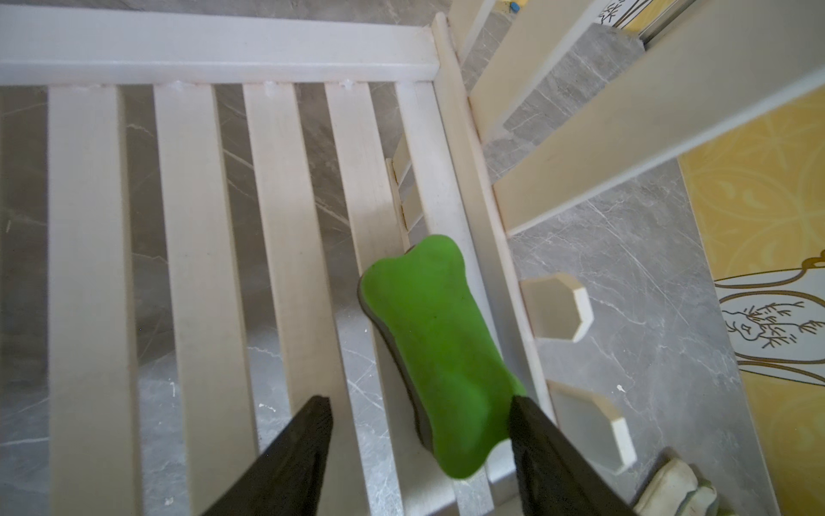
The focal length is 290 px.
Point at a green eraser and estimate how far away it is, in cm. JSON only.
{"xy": [417, 299], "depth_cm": 10.0}
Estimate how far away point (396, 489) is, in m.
0.22
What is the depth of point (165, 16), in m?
0.10
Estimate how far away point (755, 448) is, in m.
0.32
